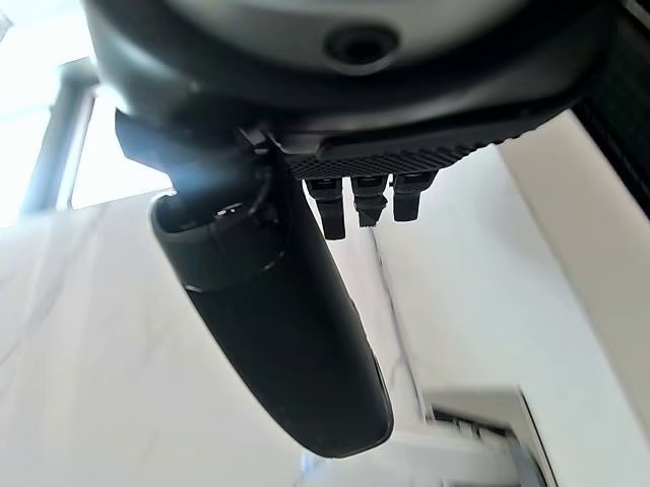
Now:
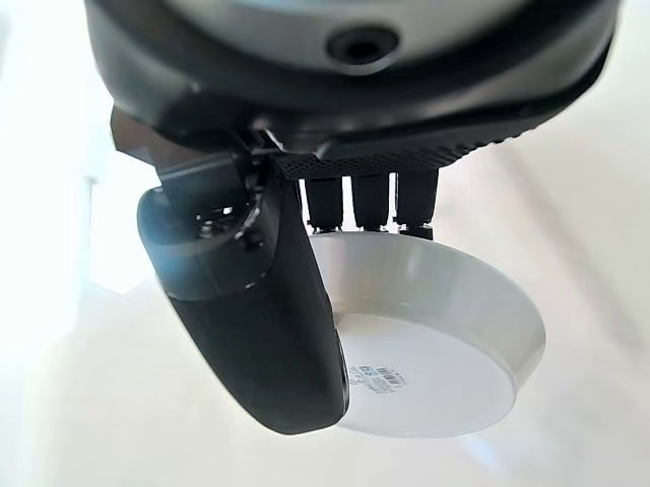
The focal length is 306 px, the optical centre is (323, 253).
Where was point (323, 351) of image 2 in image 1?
on the gripper
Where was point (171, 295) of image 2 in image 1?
on the gripper
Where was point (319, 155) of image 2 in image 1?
on the gripper
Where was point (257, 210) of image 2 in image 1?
moved
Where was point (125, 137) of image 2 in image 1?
on the gripper
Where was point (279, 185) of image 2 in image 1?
on the gripper
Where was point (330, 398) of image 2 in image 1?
on the gripper
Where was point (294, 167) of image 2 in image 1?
on the gripper
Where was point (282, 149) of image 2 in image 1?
on the gripper
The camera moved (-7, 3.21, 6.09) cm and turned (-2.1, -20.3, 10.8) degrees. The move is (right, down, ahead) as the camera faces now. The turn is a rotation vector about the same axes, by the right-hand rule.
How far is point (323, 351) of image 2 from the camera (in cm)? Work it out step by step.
In image 1: it moves with the camera, so can't triangulate
Depth ≈ 7.7 cm
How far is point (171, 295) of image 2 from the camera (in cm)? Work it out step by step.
In image 1: it moves with the camera, so can't triangulate
Depth ≈ 5.9 cm
